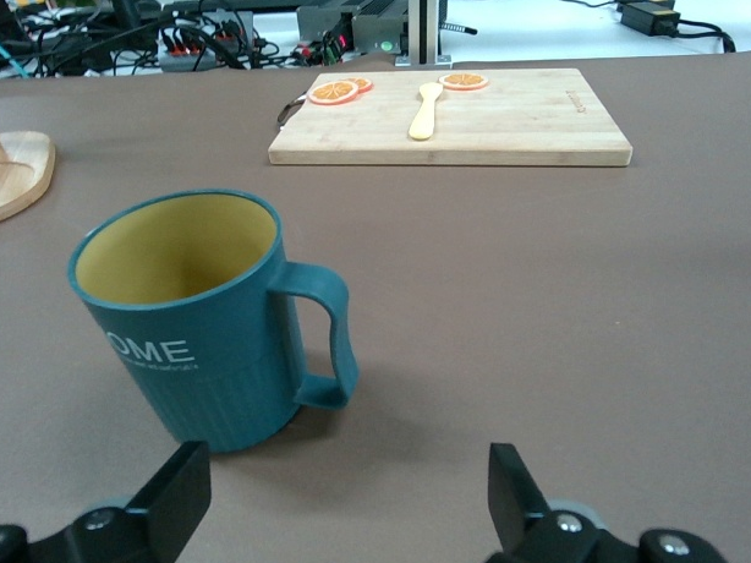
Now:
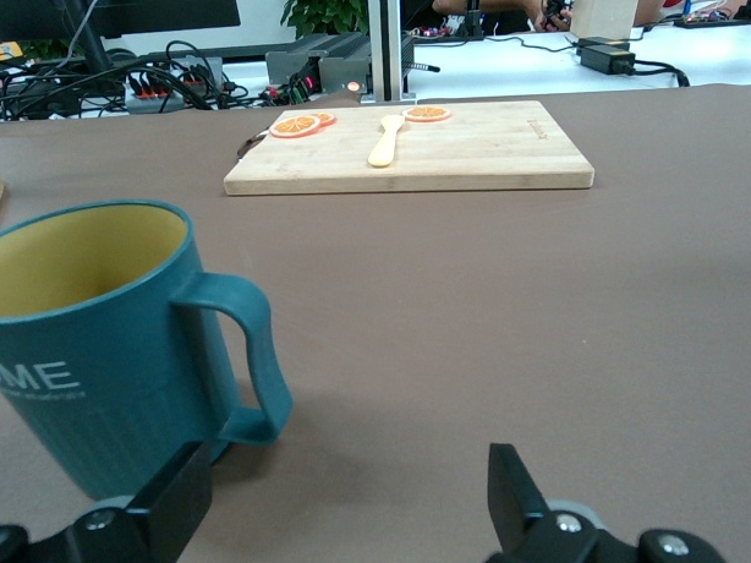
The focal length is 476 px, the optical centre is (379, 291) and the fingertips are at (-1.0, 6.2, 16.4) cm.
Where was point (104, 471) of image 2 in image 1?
[205, 428]
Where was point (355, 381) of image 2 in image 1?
[407, 352]
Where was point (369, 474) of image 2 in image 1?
[425, 436]
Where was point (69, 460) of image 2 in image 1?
[174, 418]
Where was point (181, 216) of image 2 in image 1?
[267, 208]
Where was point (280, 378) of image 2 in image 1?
[351, 353]
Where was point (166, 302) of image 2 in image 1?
[265, 291]
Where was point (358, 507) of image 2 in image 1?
[417, 464]
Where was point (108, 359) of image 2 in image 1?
[218, 339]
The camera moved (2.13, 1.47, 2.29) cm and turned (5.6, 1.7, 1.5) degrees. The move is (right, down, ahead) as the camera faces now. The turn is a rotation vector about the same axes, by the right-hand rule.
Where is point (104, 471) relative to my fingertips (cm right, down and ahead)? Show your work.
Match in image 1: (205, 428)
Lens distortion: small
Corrected for the turn = (205, 428) rotated by (-5.6, -1.7, -1.5) degrees = (187, 487)
Shift in x = 187 - 104 = 83 px
Pixels from centre = 187 - 379 = -192 px
Depth = (focal length * move right - pixels from centre * move ahead) / shift = (476 * 2.13 - (-192) * 2.29) / 83 = (1013.88 - (-439.68)) / 83 = 1453.56 / 83 = 17.5 cm
Right of the camera = (x - centre x) * depth / focal length = (104 - 379) * 17.5 / 476 = -10.1 cm
Down from the camera = (y - centre y) * depth / focal length = (471 - 291) * 17.5 / 476 = 6.6 cm
From the fingertips = (right, down, depth) - fingertips = (-10.1, 6.6, 17.5) - (-1.0, 6.2, 16.4) = (-9.1, 0.4, 1.1) cm
Between the fingers? no
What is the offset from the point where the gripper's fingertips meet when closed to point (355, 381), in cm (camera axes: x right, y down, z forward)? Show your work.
Match in image 1: (407, 352)
Lens distortion: small
Corrected for the turn = (407, 352) rotated by (-5.6, -1.7, -1.5) degrees = (395, 399)
Shift in x = 395 - 355 = 40 px
Pixels from centre = 395 - 379 = 16 px
Depth = (focal length * move right - pixels from centre * move ahead) / shift = (476 * 2.13 - 16 * 2.29) / 40 = (1013.88 - 36.64) / 40 = 977.24 / 40 = 24.4 cm
Right of the camera = (x - centre x) * depth / focal length = (355 - 379) * 24.4 / 476 = -1.2 cm
Down from the camera = (y - centre y) * depth / focal length = (381 - 291) * 24.4 / 476 = 4.6 cm
From the fingertips = (right, down, depth) - fingertips = (-1.2, 4.6, 24.4) - (-1.0, 6.2, 16.4) = (-0.2, -1.6, 8.0) cm
Between the fingers? no
